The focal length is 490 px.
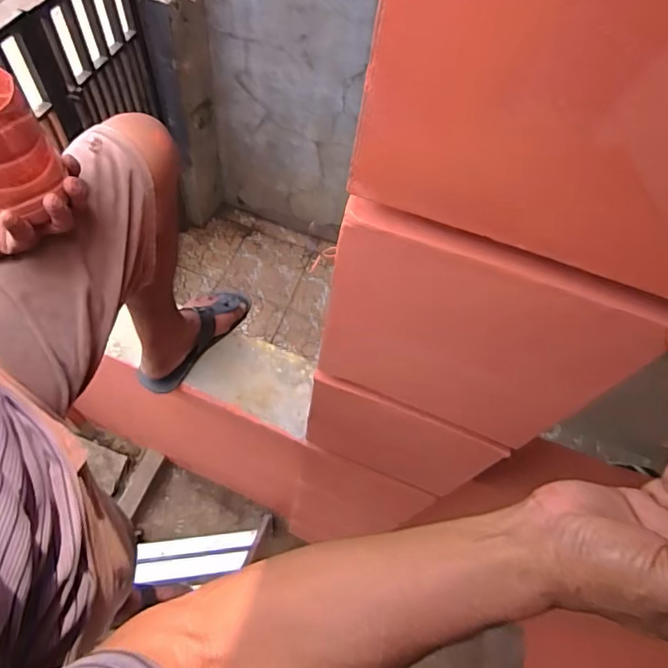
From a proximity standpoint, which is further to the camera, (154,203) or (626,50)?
(154,203)

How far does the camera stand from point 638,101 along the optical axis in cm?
22.8

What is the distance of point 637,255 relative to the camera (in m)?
0.300

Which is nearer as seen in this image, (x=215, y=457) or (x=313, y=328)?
(x=215, y=457)

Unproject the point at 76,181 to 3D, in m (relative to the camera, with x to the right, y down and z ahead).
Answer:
(-0.265, -0.158, 0.477)

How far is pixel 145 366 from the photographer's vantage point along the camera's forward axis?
0.940 metres

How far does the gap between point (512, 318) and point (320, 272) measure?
2.470 metres

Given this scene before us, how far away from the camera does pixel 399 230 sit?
371 mm

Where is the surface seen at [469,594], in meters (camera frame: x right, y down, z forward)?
(0.083, 0.156, 0.336)

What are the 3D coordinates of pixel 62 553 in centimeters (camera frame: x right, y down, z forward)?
(-24.1, 18.9, 46.3)

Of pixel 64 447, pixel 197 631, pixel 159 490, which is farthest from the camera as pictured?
pixel 159 490

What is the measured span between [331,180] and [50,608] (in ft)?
6.652

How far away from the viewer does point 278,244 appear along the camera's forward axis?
2.807m

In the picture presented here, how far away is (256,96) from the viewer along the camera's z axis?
6.856 feet

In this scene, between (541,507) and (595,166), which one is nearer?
(595,166)

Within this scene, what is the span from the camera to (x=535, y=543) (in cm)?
33.3

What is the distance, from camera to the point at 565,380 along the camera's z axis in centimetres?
46.1

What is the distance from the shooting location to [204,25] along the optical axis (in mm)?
1845

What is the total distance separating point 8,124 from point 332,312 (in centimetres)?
34.4

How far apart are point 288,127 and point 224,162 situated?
26.02 inches

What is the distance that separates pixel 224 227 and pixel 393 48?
8.883 feet

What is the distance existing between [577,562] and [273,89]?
7.091ft

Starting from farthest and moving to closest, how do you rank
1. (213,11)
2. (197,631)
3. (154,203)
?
(213,11), (154,203), (197,631)
